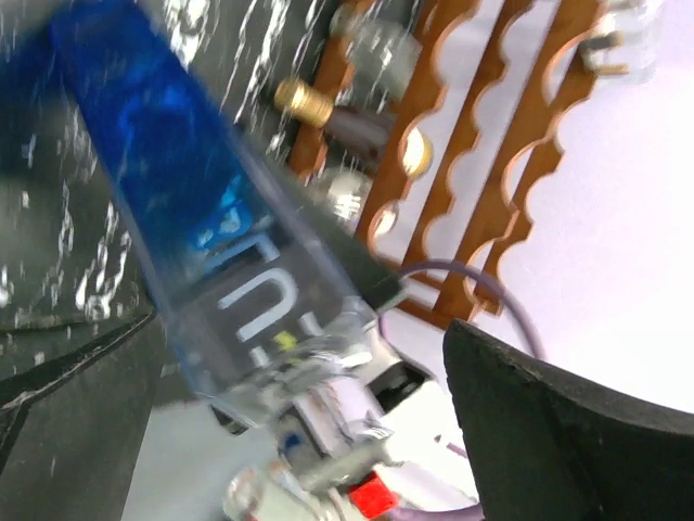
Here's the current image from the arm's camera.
**Is the gold-capped dark bottle seen at <356, 127> inside a full-height crop that spans from the image's right edge to the gripper?**
Yes

**Suppose the image is mirrored top-to-bottom; is the gold-capped dark bottle seen at <356, 127> then positioned lower in it than the blue bottle seen at <264, 309>?**
Yes

